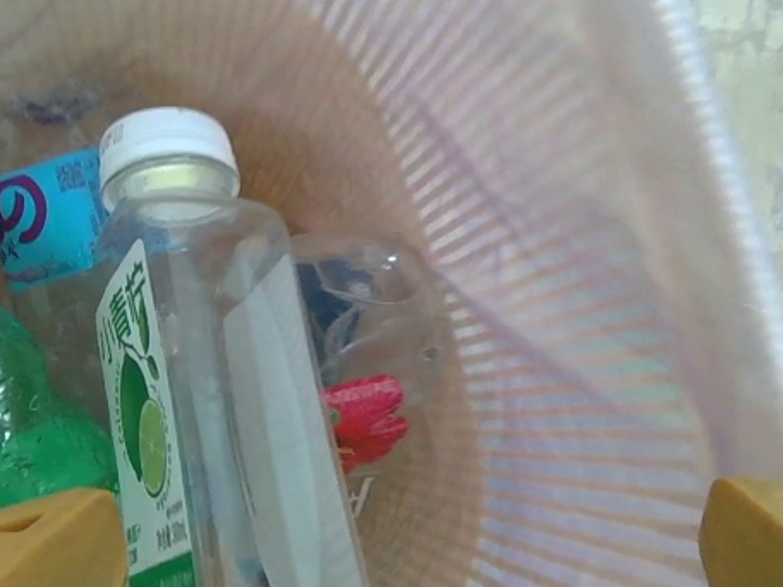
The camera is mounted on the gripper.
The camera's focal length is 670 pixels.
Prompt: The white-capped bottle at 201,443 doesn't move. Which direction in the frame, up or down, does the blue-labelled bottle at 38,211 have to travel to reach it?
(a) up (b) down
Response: b

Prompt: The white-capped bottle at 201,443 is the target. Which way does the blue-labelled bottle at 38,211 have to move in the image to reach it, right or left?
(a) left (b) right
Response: b

